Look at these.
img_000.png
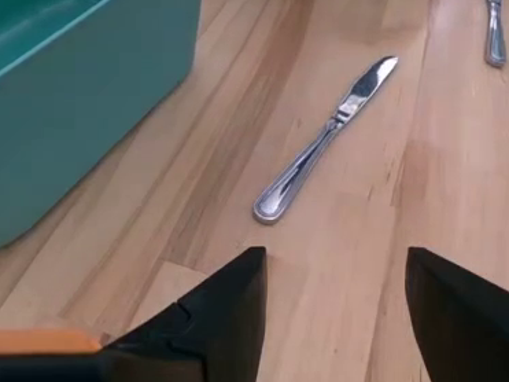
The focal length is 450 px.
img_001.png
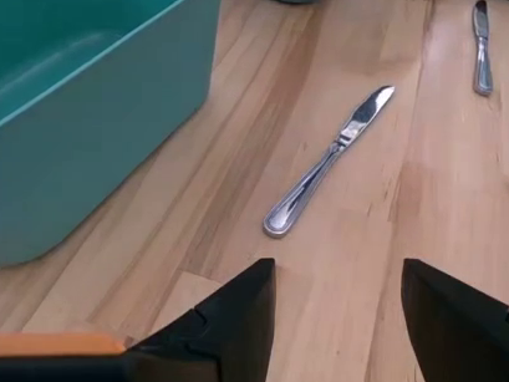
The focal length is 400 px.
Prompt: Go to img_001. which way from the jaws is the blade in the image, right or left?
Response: Right

